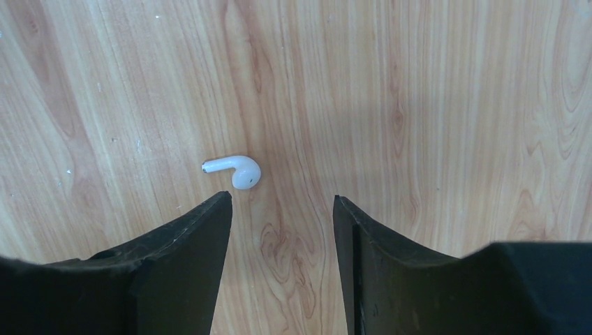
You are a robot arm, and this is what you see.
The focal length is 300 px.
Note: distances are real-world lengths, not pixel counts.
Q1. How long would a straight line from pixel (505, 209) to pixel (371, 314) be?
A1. ~17.8 centimetres

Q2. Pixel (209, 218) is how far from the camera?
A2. ~11.4 centimetres

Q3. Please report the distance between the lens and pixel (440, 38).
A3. ~16.2 centimetres

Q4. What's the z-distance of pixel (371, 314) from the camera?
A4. ~7.9 centimetres

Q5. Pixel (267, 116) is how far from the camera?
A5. ~16.4 centimetres

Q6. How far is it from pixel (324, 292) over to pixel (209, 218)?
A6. ~12.7 centimetres

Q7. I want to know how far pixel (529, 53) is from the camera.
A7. ~17.1 centimetres

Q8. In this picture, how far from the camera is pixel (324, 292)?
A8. ~20.7 centimetres

